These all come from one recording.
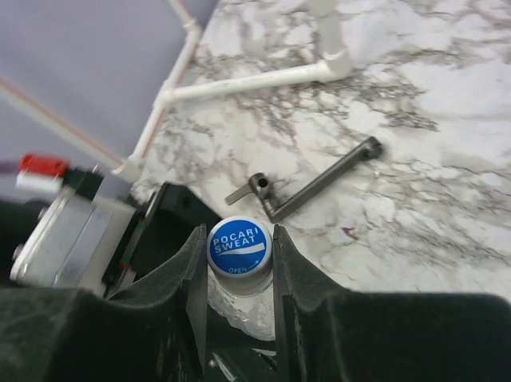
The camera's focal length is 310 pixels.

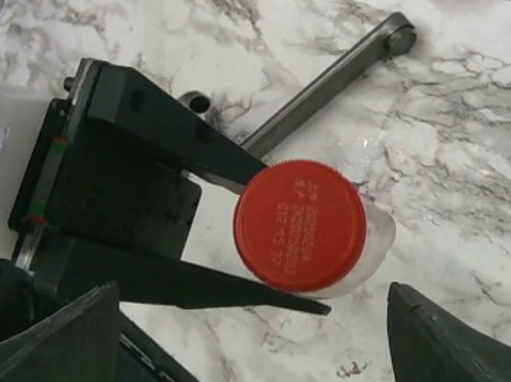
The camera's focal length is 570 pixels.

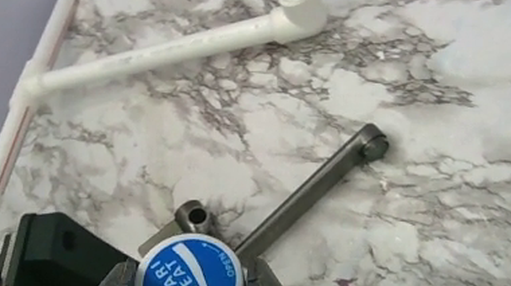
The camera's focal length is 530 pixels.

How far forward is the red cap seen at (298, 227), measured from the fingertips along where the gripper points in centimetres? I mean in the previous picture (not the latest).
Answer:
around 2.4cm
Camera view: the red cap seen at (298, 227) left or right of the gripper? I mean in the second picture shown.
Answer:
right
